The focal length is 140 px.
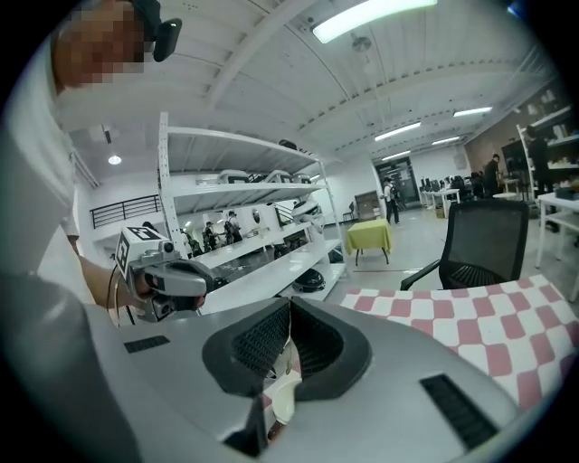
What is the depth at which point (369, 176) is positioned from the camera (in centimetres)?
455.7

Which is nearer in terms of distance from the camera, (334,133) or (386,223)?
(386,223)

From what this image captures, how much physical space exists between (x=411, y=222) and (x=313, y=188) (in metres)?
3.91

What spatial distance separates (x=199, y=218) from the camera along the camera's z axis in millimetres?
6359

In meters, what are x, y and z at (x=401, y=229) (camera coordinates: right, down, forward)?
(3.148, -0.051, 3.257)

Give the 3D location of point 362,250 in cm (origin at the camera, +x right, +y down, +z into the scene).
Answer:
(157.1, 43.4, 276.1)

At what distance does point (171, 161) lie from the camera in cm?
85.3

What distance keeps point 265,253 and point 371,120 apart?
16.106 feet

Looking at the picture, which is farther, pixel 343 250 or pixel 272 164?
pixel 343 250

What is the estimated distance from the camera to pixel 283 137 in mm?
2510

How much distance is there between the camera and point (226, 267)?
3.76 metres

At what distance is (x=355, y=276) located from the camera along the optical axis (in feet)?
6.50

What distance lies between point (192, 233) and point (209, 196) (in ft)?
23.02

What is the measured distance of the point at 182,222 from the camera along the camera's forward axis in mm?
5971

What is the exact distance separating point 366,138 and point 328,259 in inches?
151.29

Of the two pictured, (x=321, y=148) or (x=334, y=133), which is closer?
(x=334, y=133)

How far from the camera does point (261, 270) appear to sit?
1.54 m

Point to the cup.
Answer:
[286, 398]
